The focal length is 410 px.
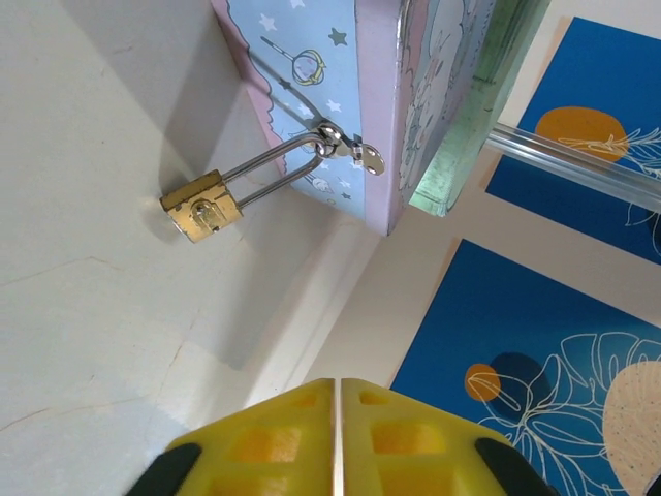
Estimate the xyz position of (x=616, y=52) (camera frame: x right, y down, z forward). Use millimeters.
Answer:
(419, -287, 591)

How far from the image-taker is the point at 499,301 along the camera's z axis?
731mm

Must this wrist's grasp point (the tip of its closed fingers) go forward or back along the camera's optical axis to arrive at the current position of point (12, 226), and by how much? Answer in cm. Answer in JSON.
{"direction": "forward", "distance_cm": 2.0}

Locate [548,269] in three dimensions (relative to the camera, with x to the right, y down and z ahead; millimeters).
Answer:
(402, 40, 744)

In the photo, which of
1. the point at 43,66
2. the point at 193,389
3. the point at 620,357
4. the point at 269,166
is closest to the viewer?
the point at 43,66

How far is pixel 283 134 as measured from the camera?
0.202 m

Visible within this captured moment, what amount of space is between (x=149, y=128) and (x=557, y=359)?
74.6cm

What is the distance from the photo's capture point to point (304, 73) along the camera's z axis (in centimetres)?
15.1

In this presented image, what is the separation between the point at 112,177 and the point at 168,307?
8.6 cm

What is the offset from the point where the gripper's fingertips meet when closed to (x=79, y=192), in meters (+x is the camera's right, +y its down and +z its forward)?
(-0.082, -0.052, 0.034)

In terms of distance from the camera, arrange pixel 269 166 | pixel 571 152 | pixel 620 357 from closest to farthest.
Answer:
1. pixel 269 166
2. pixel 620 357
3. pixel 571 152

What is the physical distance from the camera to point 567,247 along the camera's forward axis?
75.5 cm

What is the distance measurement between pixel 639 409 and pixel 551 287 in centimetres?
23.0

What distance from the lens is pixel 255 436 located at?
2.78 inches

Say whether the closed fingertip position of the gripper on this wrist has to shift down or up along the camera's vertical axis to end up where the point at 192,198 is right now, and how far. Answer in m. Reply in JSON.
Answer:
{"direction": "up", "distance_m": 0.054}

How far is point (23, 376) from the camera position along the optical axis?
0.140 m

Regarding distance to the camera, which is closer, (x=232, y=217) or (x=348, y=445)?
(x=348, y=445)

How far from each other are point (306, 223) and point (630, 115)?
0.645m

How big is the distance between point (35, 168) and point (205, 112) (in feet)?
0.227

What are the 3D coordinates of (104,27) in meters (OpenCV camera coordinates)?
(-0.063, -0.061, 0.112)

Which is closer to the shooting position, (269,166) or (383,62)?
(383,62)

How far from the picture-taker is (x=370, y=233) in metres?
0.595

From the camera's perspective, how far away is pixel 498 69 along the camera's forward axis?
31.2cm

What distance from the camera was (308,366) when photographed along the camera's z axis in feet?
2.060

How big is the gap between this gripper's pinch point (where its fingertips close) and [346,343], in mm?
645

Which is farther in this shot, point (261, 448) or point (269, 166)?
point (269, 166)

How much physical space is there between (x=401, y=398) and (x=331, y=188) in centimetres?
16.4
